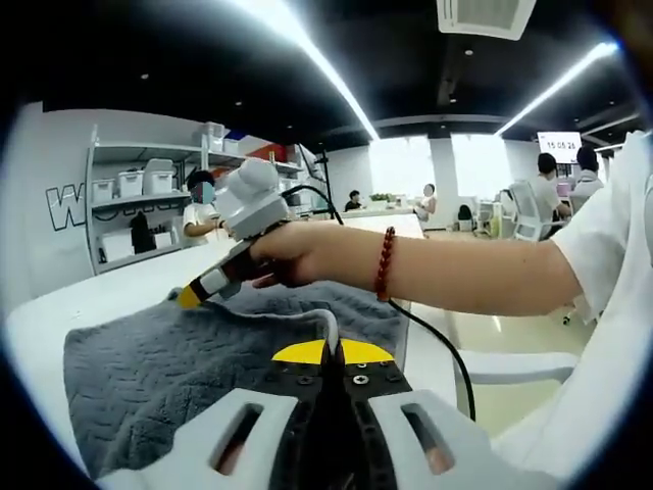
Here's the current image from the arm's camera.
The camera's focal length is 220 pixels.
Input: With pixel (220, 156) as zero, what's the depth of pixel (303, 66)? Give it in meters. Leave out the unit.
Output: -0.49
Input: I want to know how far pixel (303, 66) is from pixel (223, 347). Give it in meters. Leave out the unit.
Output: 3.00
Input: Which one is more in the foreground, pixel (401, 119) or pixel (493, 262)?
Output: pixel (493, 262)
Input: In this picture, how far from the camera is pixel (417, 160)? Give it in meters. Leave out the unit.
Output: 4.60
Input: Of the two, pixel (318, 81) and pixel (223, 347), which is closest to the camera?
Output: pixel (223, 347)
